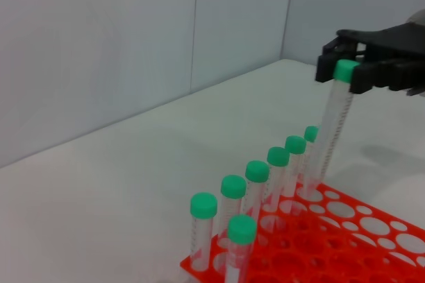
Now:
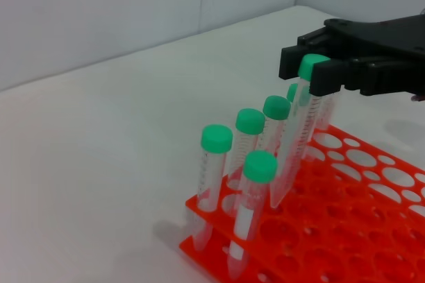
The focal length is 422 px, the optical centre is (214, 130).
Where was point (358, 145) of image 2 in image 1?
[338, 197]
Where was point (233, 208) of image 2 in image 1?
[224, 265]
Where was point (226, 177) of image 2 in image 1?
[216, 236]
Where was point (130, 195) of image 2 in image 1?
[131, 256]
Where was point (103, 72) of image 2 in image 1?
[104, 138]
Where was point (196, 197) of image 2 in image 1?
[189, 258]
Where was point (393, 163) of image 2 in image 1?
[370, 212]
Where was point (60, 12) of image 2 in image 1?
[63, 88]
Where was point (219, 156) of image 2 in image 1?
[206, 220]
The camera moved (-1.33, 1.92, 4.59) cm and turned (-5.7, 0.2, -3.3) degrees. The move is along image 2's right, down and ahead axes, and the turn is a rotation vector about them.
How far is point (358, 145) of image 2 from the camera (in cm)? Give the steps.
Match in image 1: (338, 197)
Lens distortion: small
Corrected for the turn = (338, 197) rotated by (5.7, -0.2, 3.3) degrees = (332, 161)
Shift in x = 332 - 358 = -26 px
Pixels from centre = 332 - 214 = 118 px
Depth = (focal length × move right - pixels from centre × move ahead) / shift = (422 × (-1.33) - 118 × 4.59) / (-26) = (-561.26 - 541.62) / (-26) = -1102.88 / (-26) = 42.4 cm
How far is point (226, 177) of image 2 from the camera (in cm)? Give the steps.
Match in image 1: (216, 236)
Lens distortion: small
Corrected for the turn = (216, 236) rotated by (5.7, -0.2, 3.3) degrees = (210, 192)
Shift in x = 210 - 226 = -16 px
Pixels from centre = 210 - 214 = -4 px
Depth = (focal length × move right - pixels from centre × move ahead) / shift = (422 × (-1.33) - (-4) × 4.59) / (-16) = (-561.26 - (-18.36)) / (-16) = -542.9 / (-16) = 33.9 cm
